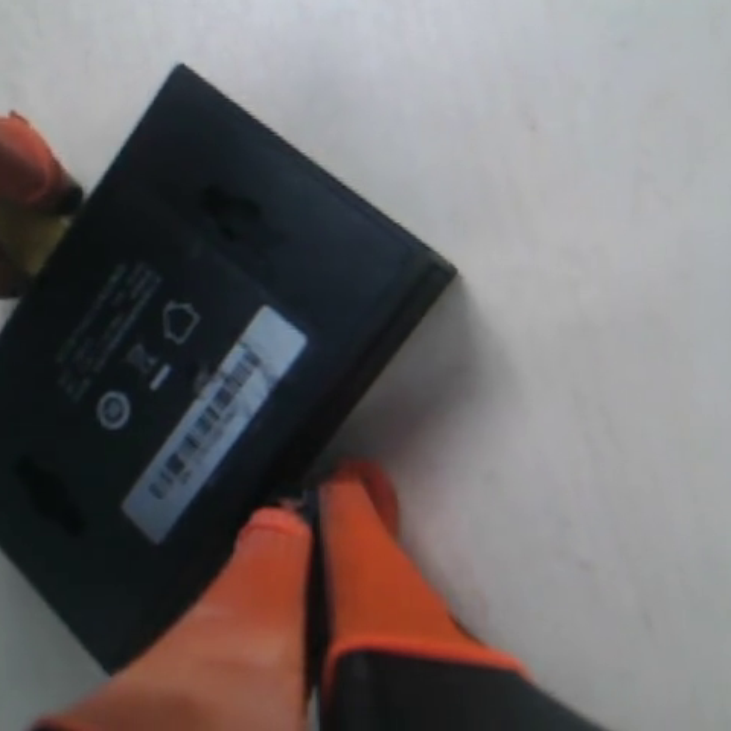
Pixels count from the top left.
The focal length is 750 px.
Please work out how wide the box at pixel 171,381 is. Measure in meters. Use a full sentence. Side to side, the width of the box at pixel 171,381 is about 0.055 m.
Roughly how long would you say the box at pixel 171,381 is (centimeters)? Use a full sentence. From one end to the other, the box at pixel 171,381 is roughly 8.0 cm.
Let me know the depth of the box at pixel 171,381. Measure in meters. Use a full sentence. The z-distance from the camera to the box at pixel 171,381 is 0.115 m.
